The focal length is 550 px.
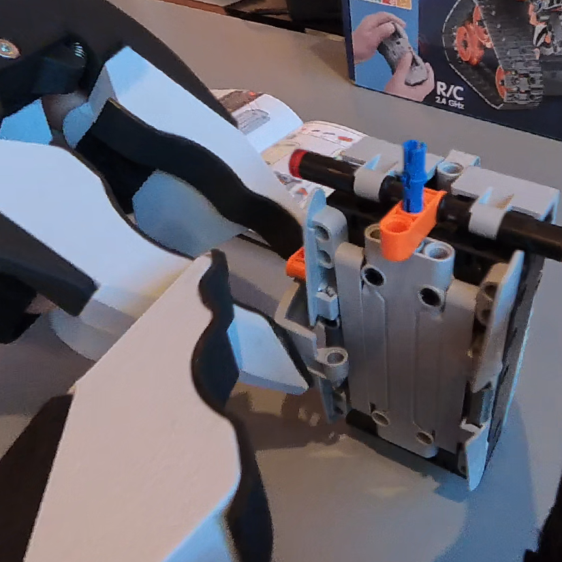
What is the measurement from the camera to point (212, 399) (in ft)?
0.338

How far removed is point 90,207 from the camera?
15.3 cm

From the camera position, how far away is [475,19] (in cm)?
34.2

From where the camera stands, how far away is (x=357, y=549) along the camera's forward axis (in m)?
0.179

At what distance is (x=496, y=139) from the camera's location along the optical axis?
1.186ft

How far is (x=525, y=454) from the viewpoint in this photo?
0.189 m

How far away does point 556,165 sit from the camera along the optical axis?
329mm
